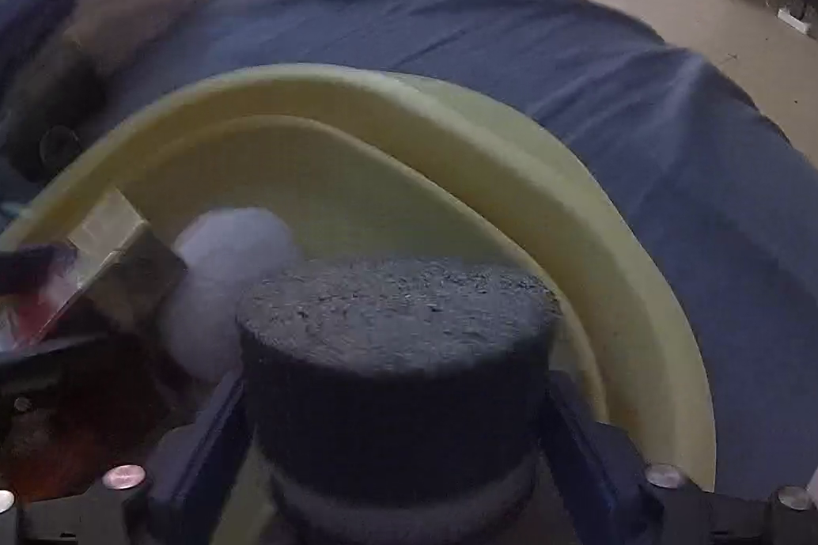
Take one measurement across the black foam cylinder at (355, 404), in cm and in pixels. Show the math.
True size ≈ 5.9 cm
Endpoints: (246, 404), (542, 404)
Size in the image = 542 − 246 = 296 px
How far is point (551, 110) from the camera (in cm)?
23.0
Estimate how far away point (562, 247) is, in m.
0.139
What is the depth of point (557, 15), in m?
0.280
